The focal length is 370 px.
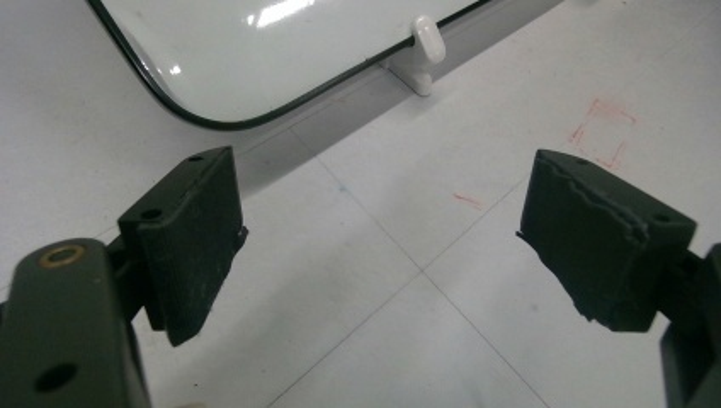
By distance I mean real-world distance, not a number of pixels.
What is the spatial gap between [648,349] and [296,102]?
0.173 meters

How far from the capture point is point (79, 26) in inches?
7.76

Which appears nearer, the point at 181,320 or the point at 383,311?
the point at 181,320

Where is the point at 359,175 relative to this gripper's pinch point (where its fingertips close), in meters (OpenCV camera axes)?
(-0.005, -0.009, 0.064)

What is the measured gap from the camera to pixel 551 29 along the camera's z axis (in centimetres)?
24.2

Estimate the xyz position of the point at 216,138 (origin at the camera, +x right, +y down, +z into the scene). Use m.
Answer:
(-0.068, -0.031, 0.173)

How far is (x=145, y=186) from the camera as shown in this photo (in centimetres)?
15.7

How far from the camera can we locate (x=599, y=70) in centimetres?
22.7

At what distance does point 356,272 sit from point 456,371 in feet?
0.171

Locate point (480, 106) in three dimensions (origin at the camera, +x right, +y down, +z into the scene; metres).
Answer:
(0.065, -0.054, 0.201)

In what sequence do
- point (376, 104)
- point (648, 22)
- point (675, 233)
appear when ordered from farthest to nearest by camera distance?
point (648, 22)
point (376, 104)
point (675, 233)

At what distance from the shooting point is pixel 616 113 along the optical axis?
211mm

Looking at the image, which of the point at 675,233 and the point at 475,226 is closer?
the point at 675,233

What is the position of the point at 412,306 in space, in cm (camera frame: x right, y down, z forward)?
(2.0, 4.0, 14.5)

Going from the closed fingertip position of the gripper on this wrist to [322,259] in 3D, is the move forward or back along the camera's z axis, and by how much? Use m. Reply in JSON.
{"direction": "forward", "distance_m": 0.043}

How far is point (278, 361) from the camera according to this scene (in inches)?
5.13

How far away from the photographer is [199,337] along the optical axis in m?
0.131

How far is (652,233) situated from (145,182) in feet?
0.566

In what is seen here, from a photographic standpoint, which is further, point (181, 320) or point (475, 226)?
point (475, 226)

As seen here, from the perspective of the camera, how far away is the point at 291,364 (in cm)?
13.0

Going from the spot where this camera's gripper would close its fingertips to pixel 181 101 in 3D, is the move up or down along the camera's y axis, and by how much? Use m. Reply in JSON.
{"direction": "up", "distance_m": 0.032}

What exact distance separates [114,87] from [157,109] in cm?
2.6

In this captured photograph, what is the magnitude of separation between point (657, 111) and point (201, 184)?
10.01 inches

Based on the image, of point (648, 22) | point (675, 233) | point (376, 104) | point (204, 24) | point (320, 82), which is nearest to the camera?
point (675, 233)

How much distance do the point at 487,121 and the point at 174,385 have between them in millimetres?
183

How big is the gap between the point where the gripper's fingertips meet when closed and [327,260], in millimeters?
54

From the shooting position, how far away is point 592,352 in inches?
5.65
